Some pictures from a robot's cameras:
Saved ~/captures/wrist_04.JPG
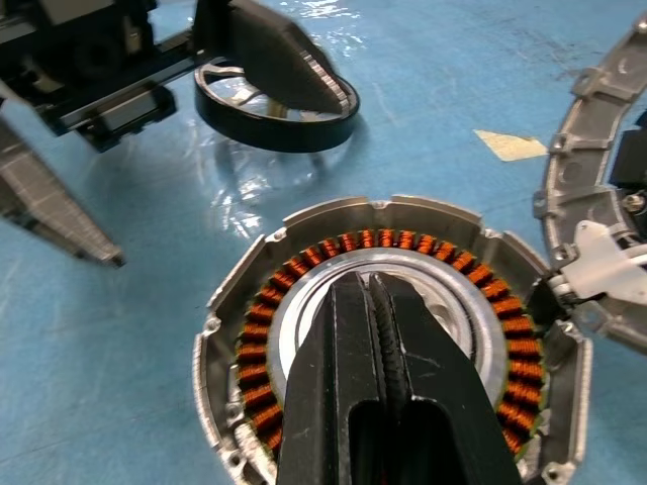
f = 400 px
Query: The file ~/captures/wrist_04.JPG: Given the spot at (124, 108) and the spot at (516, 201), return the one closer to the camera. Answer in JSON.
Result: {"answer": "spot at (124, 108)"}
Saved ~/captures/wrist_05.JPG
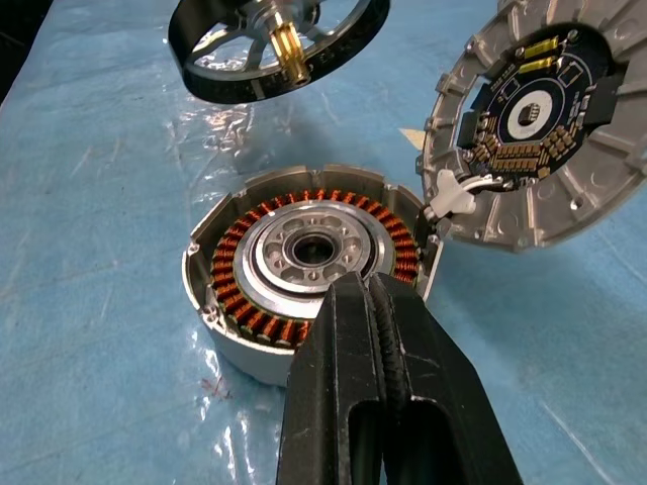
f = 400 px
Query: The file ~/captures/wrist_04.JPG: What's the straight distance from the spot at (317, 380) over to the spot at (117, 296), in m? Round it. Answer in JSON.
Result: {"answer_m": 0.12}
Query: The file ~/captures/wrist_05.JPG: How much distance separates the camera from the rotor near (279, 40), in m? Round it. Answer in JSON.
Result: {"answer_m": 0.15}
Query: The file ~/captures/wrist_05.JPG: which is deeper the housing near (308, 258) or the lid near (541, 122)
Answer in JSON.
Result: {"answer": "housing"}
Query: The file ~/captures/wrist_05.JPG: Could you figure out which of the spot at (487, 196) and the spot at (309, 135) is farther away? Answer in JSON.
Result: {"answer": "spot at (309, 135)"}
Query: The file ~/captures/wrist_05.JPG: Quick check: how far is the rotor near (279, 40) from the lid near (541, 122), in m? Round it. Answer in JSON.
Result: {"answer_m": 0.10}
